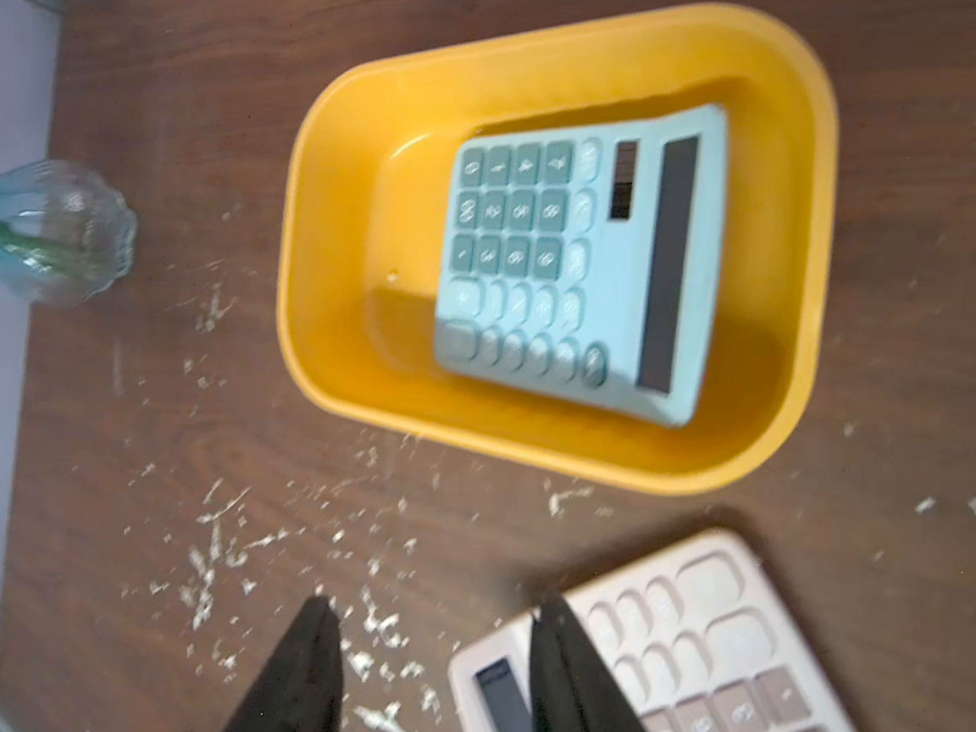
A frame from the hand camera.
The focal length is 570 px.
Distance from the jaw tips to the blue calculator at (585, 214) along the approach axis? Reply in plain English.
Close to 184 millimeters.

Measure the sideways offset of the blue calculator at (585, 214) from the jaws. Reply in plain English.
About 70 millimeters right.

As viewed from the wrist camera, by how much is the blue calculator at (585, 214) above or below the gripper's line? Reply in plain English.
A correction of 11 millimeters up.

